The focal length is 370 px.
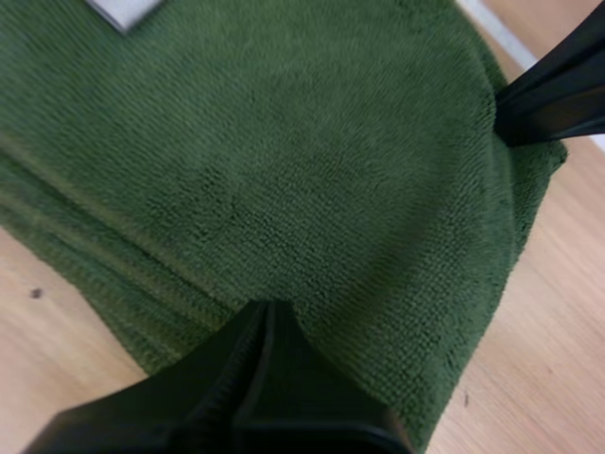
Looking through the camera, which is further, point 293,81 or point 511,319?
point 511,319

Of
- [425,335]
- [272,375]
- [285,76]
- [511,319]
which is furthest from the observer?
[511,319]

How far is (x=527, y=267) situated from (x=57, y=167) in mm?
193

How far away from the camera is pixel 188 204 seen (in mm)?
120

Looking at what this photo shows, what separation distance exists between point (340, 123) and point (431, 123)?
39 millimetres

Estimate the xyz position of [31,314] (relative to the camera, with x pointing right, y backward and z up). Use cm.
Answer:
(-9.2, -12.1, -3.0)

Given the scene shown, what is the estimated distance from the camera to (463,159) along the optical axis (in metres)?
0.14

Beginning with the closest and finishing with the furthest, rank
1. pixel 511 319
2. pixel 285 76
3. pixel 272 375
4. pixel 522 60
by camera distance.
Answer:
pixel 272 375 < pixel 285 76 < pixel 511 319 < pixel 522 60

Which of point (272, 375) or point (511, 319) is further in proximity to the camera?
point (511, 319)

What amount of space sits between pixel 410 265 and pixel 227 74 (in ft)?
0.30

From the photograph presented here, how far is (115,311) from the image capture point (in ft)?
0.38

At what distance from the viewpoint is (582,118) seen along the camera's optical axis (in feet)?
0.44

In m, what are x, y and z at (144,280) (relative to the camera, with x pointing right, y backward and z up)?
(-0.052, -0.115, -0.017)

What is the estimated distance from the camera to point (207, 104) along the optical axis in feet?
0.41

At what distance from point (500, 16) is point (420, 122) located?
0.11 meters

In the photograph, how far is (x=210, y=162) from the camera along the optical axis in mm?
124

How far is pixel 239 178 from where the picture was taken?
0.13 metres

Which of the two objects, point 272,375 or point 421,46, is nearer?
point 272,375

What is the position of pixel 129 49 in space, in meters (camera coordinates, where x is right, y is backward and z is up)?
(-0.059, -0.119, 0.058)

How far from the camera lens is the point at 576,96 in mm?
127

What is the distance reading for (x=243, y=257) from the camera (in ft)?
0.40

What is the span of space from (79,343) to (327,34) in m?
0.14

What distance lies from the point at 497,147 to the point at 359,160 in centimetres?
6.4
